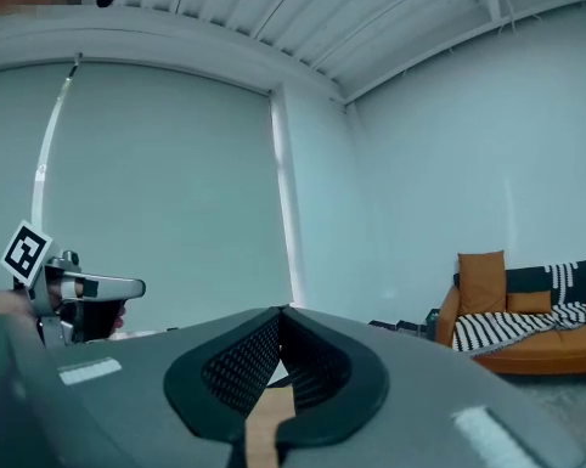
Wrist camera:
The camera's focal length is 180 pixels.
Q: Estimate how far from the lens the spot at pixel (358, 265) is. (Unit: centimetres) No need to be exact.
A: About 180 centimetres
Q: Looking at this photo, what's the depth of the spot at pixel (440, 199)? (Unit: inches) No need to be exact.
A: About 57 inches
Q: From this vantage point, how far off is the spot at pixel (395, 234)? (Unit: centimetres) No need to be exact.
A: About 179 centimetres
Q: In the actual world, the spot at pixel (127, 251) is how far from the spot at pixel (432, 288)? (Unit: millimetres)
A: About 2451 millimetres
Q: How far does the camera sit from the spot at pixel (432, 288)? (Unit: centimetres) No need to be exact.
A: About 155 centimetres
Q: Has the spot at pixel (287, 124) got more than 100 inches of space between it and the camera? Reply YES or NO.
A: NO
